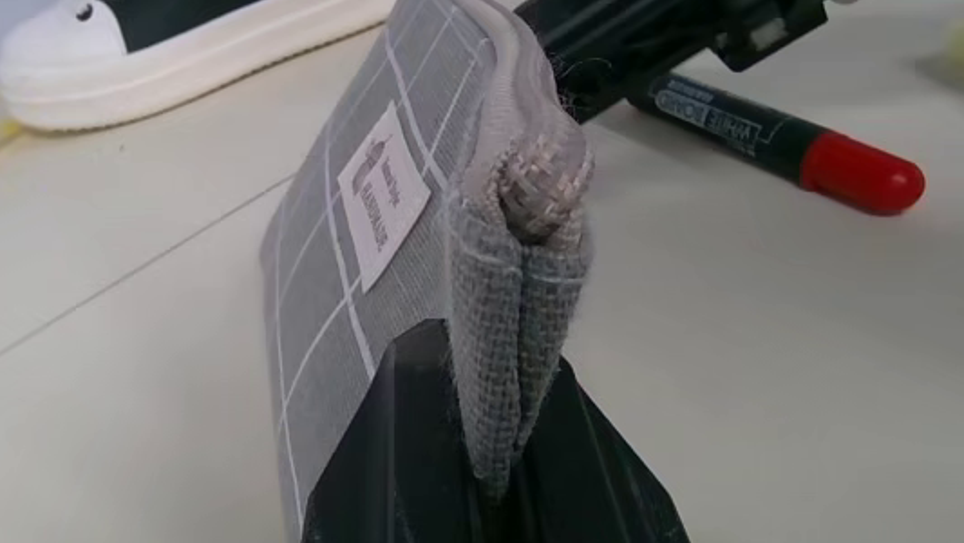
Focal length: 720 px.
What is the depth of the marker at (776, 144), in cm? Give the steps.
True span: about 1.9 cm
Opposite edges: (767, 171), (788, 114)
Apparent span = sqrt((788 - 767)^2 + (171 - 114)^2) = 61 px
Distance = focal length * true span / apparent span = 720 * 1.9 / 61 = 22.4 cm
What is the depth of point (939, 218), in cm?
20.1
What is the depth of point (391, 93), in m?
0.158
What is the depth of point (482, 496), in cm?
6.4
